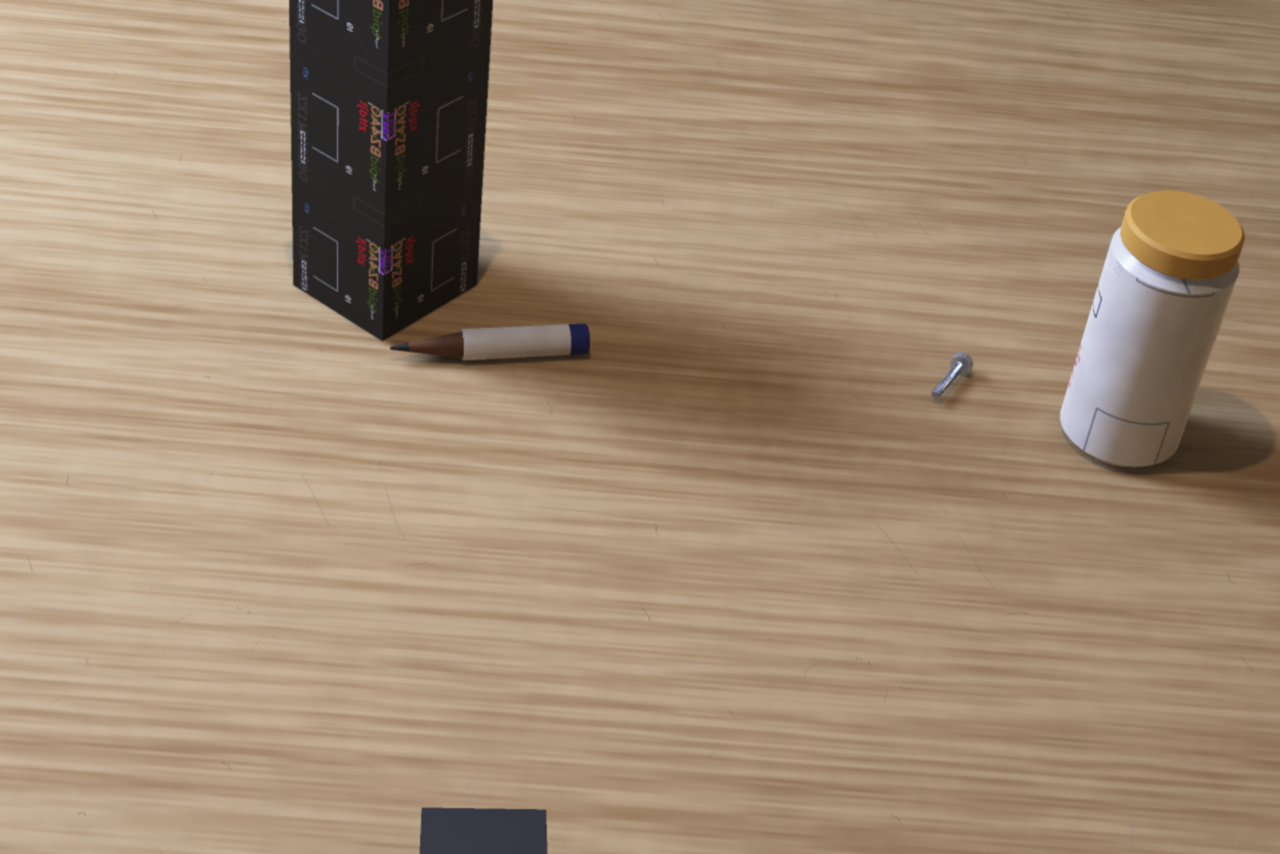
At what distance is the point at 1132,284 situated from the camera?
99.7cm

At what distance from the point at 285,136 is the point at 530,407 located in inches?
11.13

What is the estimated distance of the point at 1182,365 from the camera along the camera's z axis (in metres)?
1.017

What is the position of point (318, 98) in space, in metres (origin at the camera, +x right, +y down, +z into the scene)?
(-0.160, -0.164, 1.025)

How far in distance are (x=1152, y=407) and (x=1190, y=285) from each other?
7.4cm

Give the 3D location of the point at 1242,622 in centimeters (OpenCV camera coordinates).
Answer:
(28.9, 9.4, 98.6)

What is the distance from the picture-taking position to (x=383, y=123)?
1001 millimetres

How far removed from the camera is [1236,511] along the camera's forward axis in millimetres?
1048

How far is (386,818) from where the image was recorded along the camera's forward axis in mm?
847

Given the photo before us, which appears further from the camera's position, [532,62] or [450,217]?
[532,62]

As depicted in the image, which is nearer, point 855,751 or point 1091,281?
point 855,751

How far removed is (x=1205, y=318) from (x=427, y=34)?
1.319 feet

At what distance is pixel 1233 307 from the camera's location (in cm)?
118.7

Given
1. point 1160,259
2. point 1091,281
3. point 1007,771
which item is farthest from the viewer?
point 1091,281

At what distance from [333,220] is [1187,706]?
488 mm

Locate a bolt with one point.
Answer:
(957, 368)

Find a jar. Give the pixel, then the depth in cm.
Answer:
(1152, 328), 100.3 cm

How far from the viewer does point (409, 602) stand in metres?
0.942

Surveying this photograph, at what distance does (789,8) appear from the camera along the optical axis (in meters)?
1.409
